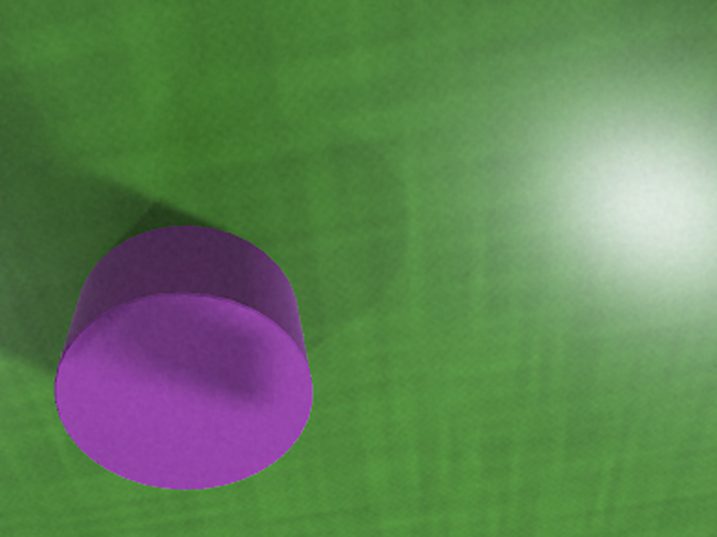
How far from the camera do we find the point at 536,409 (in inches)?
6.85

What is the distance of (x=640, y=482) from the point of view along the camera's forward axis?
19.5 centimetres

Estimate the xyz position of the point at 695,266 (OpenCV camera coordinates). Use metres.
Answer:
(0.071, 0.000, 0.160)

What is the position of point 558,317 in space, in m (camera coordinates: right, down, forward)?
(0.044, 0.012, 0.160)

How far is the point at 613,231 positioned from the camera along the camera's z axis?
151mm

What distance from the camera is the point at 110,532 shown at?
17.2 centimetres

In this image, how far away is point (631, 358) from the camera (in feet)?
0.559

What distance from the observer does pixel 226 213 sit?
132 mm

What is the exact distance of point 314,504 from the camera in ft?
0.587

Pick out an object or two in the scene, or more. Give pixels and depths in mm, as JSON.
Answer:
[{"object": "cylinder", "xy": [184, 361], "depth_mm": 116}]

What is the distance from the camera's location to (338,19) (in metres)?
0.118

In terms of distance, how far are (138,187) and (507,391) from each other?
10.0 centimetres
